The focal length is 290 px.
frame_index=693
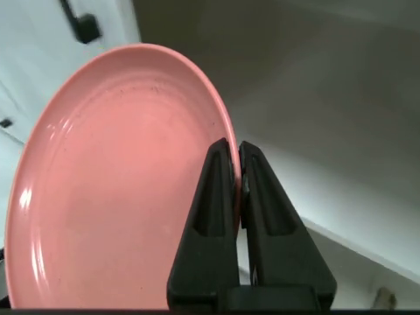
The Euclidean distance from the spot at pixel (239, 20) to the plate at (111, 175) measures 18.5 inches.
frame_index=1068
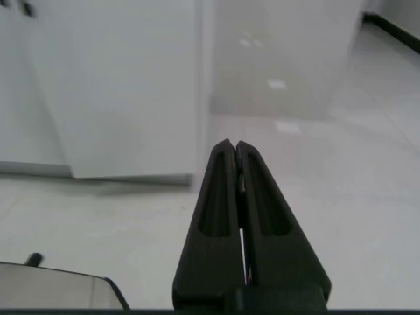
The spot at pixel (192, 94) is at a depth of 28.4 inches.
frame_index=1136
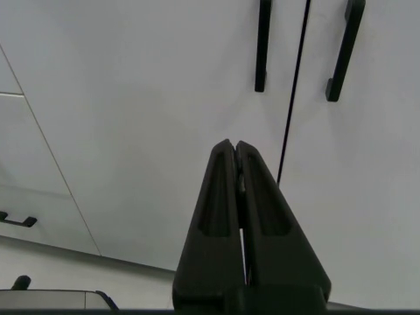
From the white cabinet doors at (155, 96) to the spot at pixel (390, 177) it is 12.5 inches.
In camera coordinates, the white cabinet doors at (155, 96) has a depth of 14.3 inches.
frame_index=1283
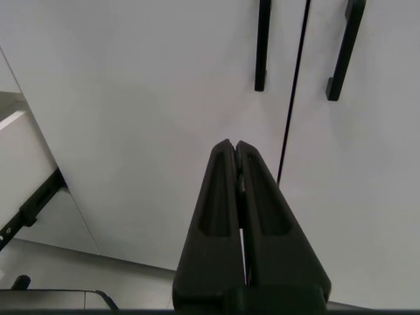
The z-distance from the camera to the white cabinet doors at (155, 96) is 14.2 inches.
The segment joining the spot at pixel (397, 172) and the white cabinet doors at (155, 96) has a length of 12.6 inches.
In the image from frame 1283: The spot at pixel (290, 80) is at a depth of 12.1 inches.
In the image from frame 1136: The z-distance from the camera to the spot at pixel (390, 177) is 14.2 inches.
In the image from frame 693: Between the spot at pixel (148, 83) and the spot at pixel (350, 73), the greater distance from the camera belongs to the spot at pixel (350, 73).
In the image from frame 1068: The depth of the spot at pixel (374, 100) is 55.3 inches.
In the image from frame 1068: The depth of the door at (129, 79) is 28.1 inches.
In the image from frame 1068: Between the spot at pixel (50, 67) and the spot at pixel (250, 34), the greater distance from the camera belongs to the spot at pixel (250, 34).
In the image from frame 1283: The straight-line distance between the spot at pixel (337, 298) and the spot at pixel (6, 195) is 25.0 inches.
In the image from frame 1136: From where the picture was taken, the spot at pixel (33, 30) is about 13.3 inches away.
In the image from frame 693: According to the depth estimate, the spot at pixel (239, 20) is 21.5 inches from the camera.
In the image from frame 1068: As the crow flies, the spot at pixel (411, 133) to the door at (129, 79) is 47.2 inches.
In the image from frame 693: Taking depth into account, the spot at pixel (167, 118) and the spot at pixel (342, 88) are 13.7 inches apart.
